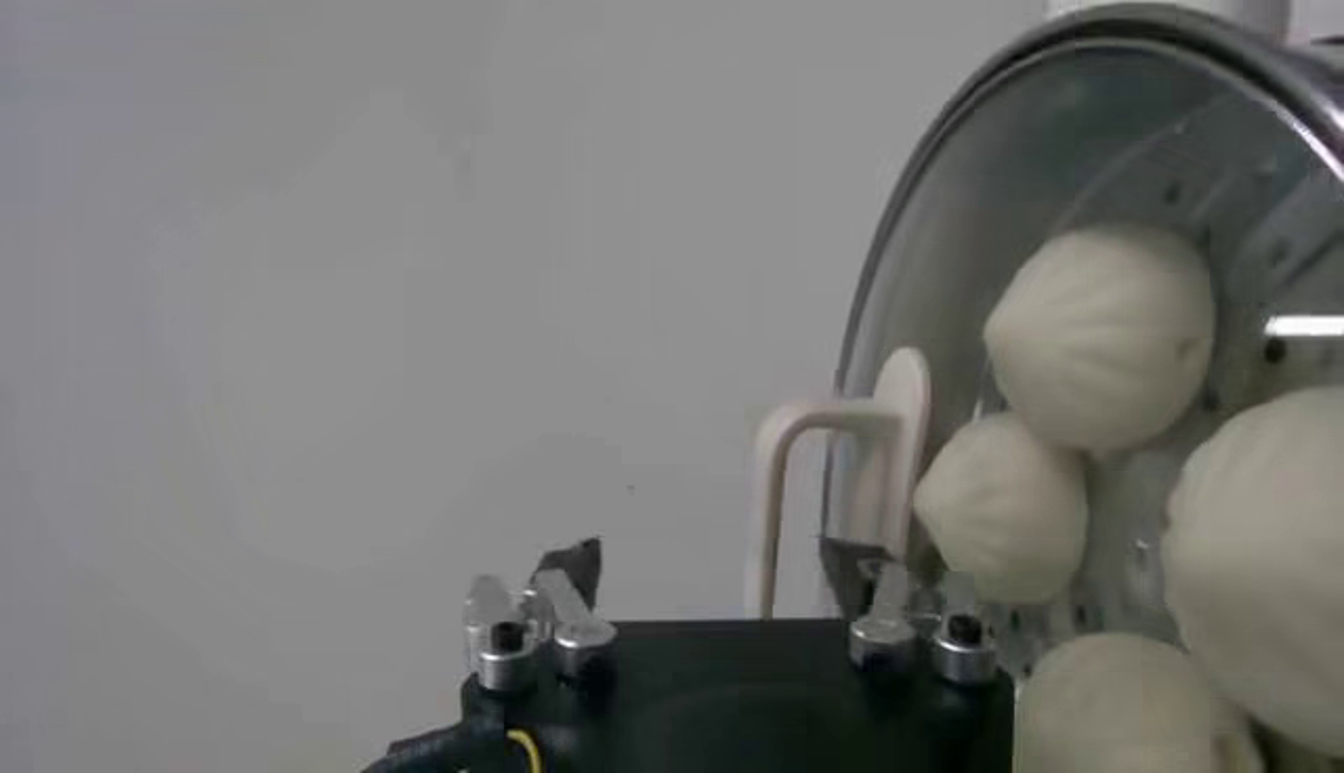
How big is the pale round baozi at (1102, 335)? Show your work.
True size ≈ 7.0 cm
Opposite edges: (1080, 232), (1127, 445)
Size in the image = √((1127 − 1080)² + (445 − 232)²) = 218 px
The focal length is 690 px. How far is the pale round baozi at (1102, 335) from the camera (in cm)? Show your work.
Depth = focal length × true size ÷ size in the image = 690 × 7.0 ÷ 218 = 22.2 cm
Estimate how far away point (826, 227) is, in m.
0.502
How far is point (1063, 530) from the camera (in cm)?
25.4
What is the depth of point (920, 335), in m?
0.310
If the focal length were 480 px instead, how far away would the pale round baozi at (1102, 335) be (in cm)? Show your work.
Depth = focal length × true size ÷ size in the image = 480 × 7.0 ÷ 218 = 15.4 cm
